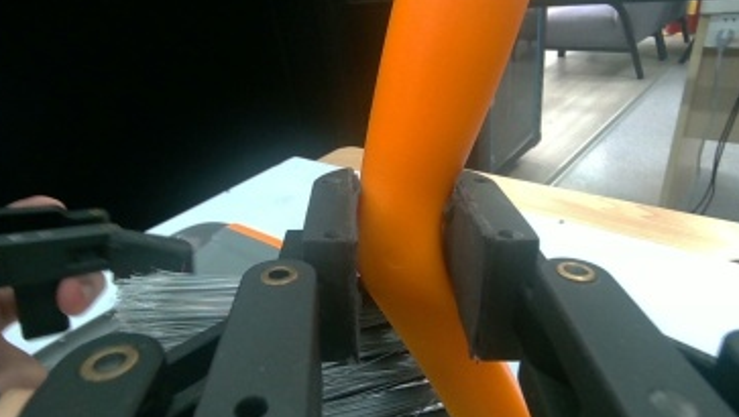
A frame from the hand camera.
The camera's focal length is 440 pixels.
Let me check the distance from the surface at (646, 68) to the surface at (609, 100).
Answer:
0.87 m
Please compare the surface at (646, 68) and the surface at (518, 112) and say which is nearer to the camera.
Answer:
the surface at (518, 112)
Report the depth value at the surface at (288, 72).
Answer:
1.36 m
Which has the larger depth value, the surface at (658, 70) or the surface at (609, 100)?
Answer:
the surface at (658, 70)
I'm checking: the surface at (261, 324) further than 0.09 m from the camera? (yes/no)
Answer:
no
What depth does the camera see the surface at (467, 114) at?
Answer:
0.08 m
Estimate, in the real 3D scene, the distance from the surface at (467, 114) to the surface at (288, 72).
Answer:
1.37 m
